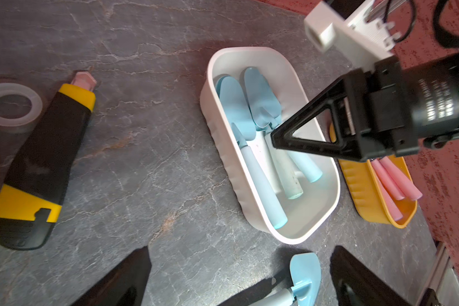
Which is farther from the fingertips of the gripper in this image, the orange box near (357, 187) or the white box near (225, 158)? the orange box
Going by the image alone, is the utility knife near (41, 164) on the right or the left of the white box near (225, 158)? left
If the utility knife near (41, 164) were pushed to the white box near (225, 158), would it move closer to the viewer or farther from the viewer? farther
